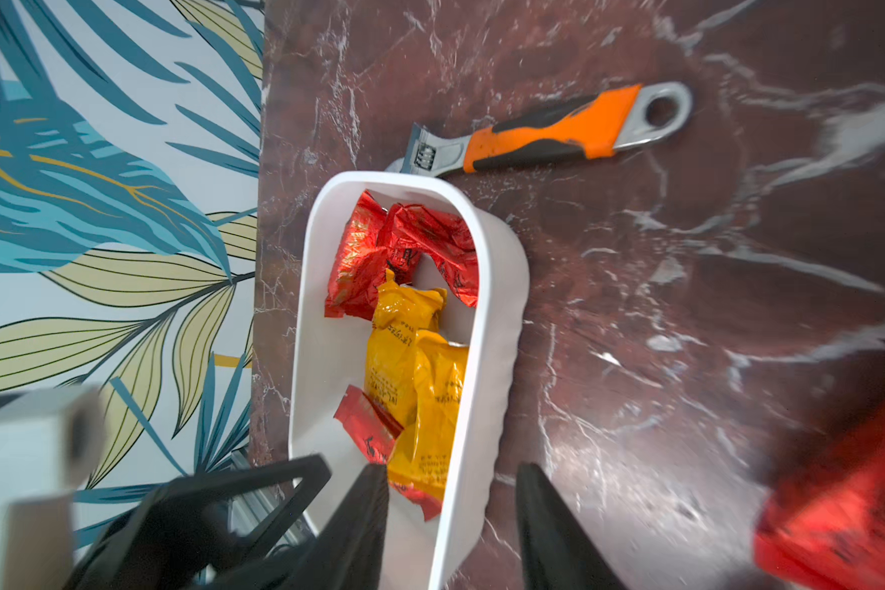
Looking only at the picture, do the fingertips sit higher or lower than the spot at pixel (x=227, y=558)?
higher
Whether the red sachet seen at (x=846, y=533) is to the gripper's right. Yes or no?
yes
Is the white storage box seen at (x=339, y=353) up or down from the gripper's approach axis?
down
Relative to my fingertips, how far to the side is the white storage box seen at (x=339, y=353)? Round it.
left 9 centimetres
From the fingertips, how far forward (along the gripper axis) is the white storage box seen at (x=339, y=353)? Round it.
16 centimetres
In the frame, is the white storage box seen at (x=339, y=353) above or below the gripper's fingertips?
above
